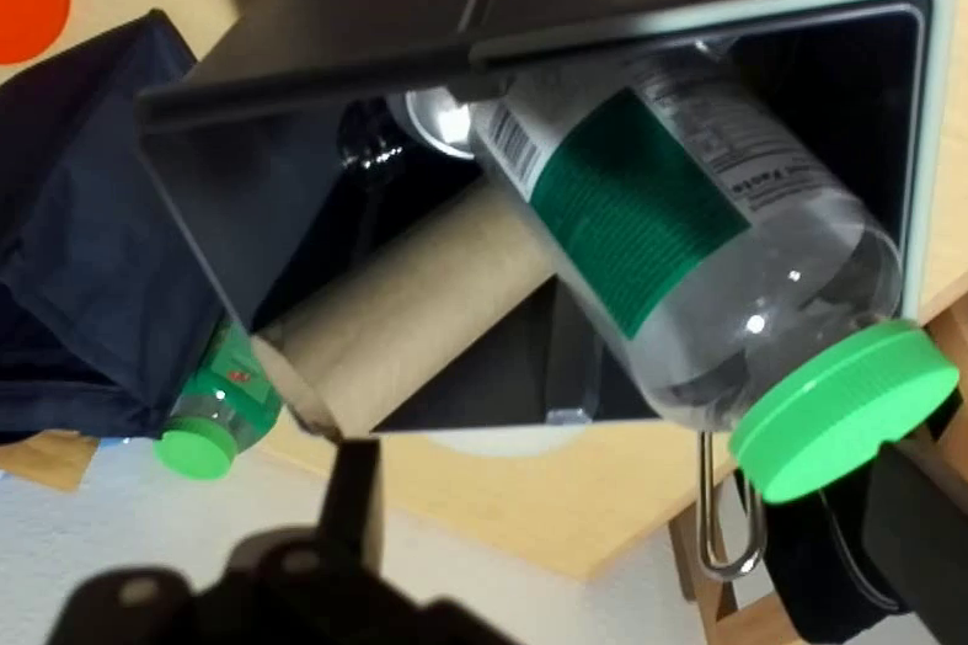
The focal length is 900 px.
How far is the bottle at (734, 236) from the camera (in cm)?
24.6
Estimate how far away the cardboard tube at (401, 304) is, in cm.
32.5
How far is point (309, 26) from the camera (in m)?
0.279
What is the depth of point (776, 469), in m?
0.240
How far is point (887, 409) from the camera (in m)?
0.234
